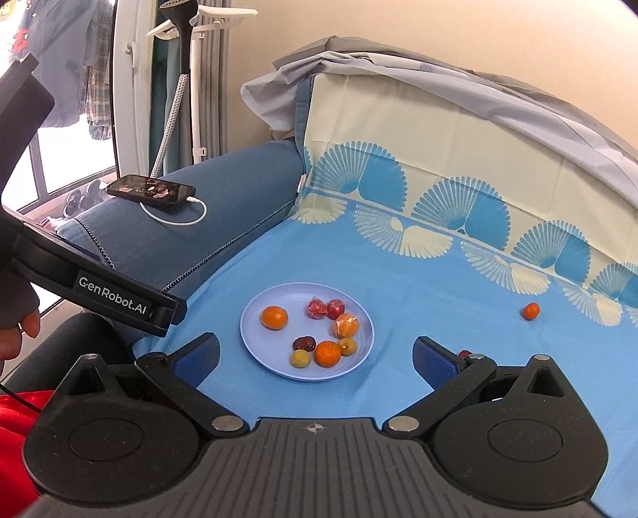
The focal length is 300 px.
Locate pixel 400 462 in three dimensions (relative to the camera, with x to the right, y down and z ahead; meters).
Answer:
(0.015, 0.036, 0.045)

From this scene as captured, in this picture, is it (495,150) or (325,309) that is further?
(495,150)

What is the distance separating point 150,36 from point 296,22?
0.511 meters

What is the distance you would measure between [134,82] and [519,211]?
4.415 feet

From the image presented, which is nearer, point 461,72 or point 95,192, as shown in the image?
point 461,72

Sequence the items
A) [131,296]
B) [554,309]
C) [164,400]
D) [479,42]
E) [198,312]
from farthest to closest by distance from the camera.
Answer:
[479,42] → [554,309] → [198,312] → [131,296] → [164,400]

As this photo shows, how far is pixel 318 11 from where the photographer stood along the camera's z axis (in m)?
0.714

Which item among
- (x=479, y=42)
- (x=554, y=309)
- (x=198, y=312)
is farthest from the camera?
(x=479, y=42)

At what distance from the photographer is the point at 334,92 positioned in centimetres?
70.8

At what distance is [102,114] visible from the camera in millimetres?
1459

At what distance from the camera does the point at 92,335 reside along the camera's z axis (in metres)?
0.316

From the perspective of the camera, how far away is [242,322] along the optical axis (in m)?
0.413

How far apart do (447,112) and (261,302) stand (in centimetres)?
62.1

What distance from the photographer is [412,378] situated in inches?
15.06

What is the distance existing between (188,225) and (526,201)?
0.766 metres

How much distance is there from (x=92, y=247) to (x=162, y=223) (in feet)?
0.387

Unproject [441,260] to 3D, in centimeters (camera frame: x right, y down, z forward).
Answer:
(28.7, -1.6, 64.9)

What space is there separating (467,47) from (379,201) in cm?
55.2

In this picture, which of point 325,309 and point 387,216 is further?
point 387,216

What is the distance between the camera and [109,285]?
0.126m

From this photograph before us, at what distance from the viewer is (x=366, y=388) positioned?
0.363 meters

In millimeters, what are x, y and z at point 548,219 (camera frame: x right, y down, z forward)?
(601, -125, 598)

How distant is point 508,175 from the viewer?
24.11 inches
